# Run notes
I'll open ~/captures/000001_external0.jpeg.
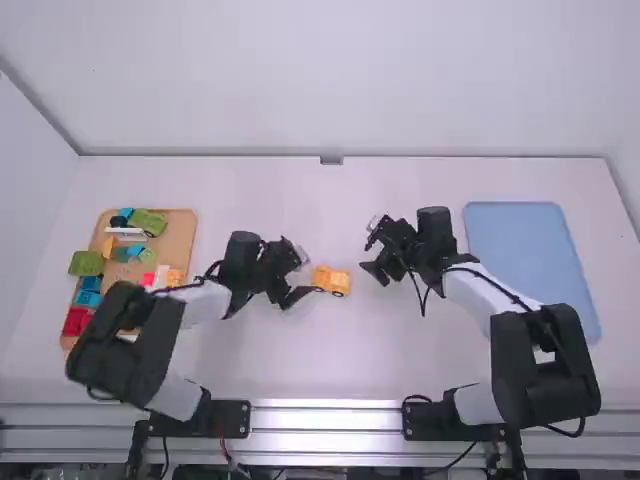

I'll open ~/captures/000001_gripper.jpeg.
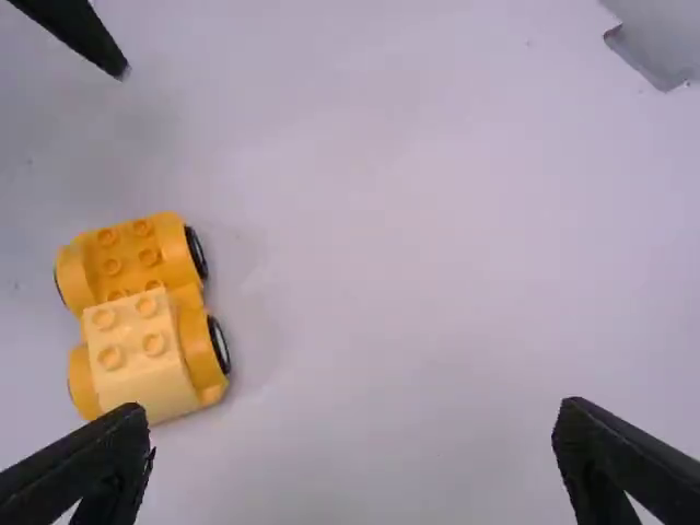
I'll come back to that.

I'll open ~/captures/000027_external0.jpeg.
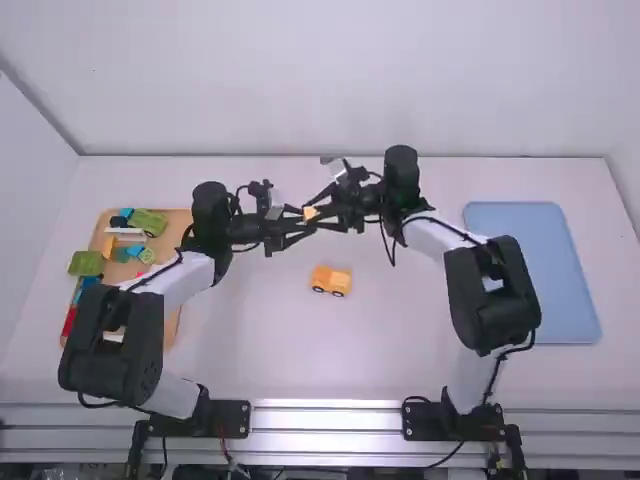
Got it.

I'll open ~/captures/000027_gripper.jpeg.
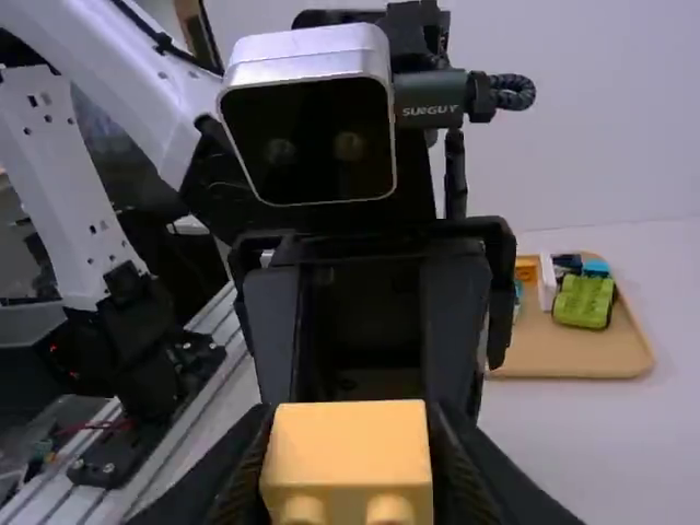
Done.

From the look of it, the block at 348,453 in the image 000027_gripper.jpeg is 8 centimetres from the camera.
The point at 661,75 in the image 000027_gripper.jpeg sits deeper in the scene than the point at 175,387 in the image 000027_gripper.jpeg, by 13 centimetres.
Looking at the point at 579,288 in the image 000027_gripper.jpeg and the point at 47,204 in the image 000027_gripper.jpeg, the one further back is the point at 579,288 in the image 000027_gripper.jpeg.
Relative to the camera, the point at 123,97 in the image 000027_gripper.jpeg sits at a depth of 24 centimetres.
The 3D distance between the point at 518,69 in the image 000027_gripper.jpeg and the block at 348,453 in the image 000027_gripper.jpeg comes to 71 centimetres.
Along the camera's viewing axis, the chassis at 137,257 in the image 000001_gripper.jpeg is 19 centimetres out.
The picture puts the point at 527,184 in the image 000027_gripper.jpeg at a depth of 73 centimetres.
